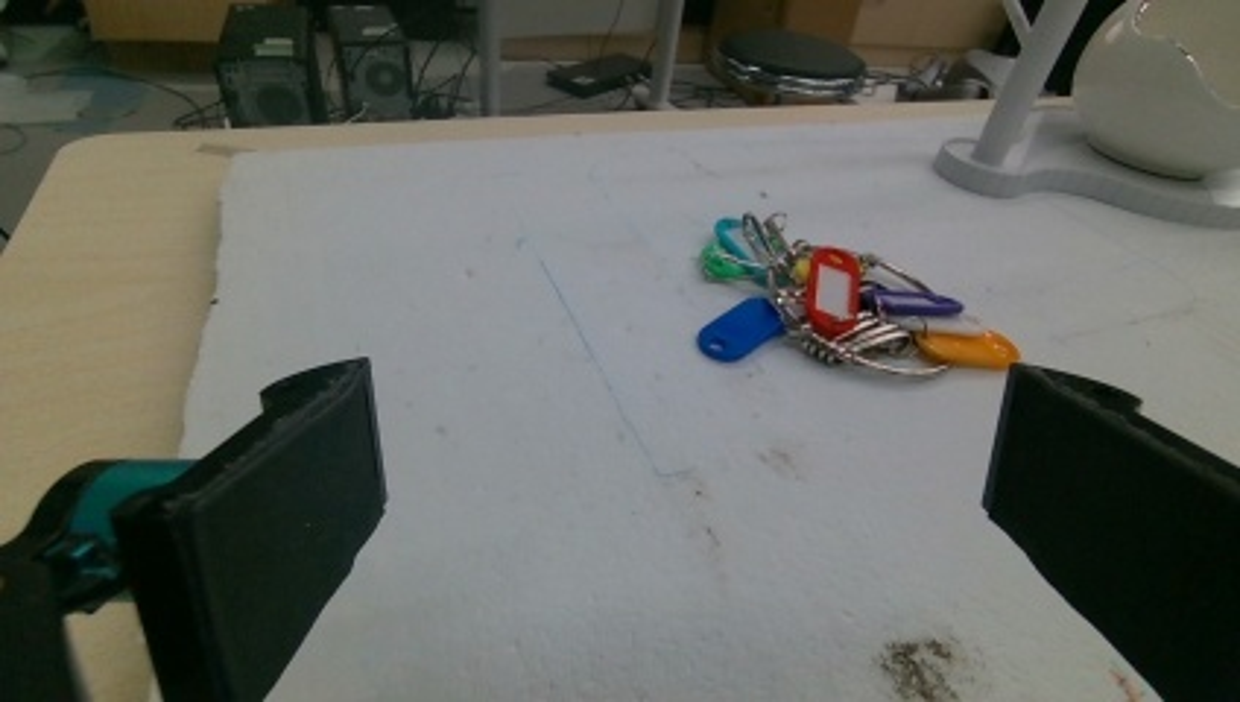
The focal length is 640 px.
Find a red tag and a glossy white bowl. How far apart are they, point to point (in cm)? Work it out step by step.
Red tag: at (832, 288), depth ≈ 26.6 cm
Glossy white bowl: at (1156, 83), depth ≈ 38.6 cm
Gap in the image plane ≈ 27.6 cm
Depth gap = 38.6 - 26.6 = 12.0 cm
Distance = √(gap in the image plane² + depth gap²) = √(27.6² + 12.0²) = 30.1 cm
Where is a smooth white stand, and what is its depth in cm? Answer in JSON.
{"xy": [1036, 156], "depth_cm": 42.4}
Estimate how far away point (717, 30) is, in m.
2.431
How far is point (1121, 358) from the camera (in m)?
0.283
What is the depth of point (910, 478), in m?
0.216
